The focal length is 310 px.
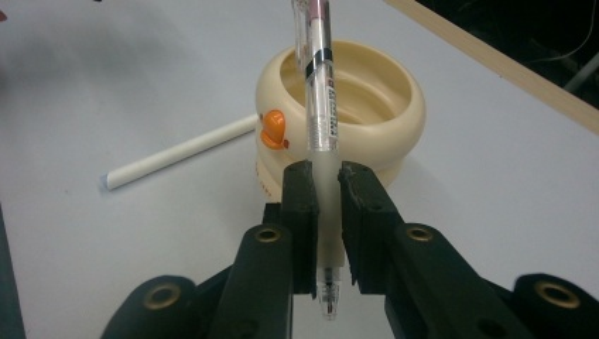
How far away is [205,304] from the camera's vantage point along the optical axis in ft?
0.202

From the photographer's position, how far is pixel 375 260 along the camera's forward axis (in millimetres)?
77

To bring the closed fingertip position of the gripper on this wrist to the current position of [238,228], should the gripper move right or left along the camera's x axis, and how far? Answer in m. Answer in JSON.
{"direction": "left", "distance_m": 0.052}

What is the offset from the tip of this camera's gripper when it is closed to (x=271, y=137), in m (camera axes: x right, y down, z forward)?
(-0.023, -0.025, 0.049)

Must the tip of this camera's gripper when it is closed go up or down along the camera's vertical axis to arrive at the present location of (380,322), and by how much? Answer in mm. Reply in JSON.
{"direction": "down", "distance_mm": 86}

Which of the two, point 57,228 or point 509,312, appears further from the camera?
point 57,228

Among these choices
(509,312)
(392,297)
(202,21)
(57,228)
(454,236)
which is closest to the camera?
(509,312)

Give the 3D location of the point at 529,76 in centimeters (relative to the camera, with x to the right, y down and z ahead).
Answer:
(31.7, -12.8, 41.7)

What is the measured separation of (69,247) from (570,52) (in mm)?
1665

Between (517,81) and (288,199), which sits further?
(517,81)

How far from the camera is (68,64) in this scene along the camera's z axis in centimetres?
30.3

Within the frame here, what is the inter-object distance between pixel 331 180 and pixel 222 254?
0.134 meters

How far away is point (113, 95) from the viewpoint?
0.283m

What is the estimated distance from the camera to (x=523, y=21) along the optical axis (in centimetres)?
132.1

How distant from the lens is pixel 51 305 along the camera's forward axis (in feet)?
0.576

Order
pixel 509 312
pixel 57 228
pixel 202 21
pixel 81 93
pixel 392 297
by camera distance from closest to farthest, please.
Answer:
pixel 509 312 < pixel 392 297 < pixel 57 228 < pixel 81 93 < pixel 202 21

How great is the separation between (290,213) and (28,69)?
350 mm

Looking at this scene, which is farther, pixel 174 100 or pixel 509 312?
pixel 174 100

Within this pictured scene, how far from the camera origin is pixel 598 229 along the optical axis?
9.84 inches

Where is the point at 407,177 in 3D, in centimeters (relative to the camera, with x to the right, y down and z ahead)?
(9.4, 0.6, 26.2)

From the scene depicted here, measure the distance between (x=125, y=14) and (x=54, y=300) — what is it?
33.1 cm

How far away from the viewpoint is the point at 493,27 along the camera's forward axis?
143.6 cm

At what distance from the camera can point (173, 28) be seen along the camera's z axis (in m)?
0.360

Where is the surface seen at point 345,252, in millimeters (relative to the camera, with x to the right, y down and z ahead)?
(15, 26, 97)

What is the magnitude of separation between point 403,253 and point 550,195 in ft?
0.930

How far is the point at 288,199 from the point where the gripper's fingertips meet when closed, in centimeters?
3.3

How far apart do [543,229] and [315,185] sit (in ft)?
0.803
